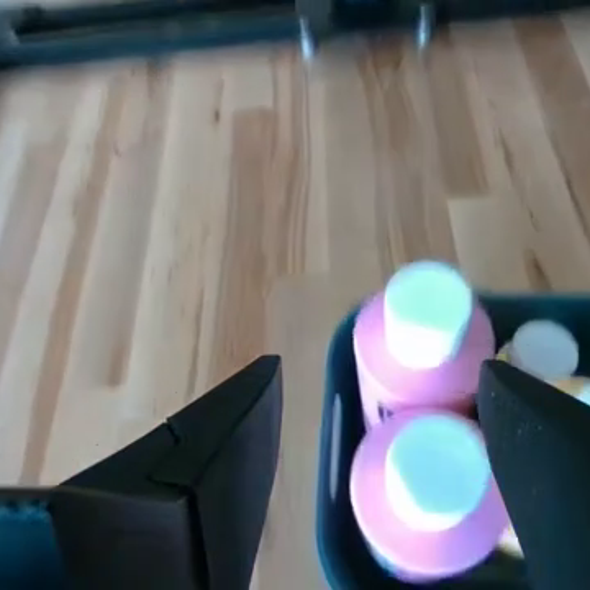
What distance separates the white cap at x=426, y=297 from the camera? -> 16.5 centimetres.
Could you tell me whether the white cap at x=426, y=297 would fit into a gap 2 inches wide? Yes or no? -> Yes.
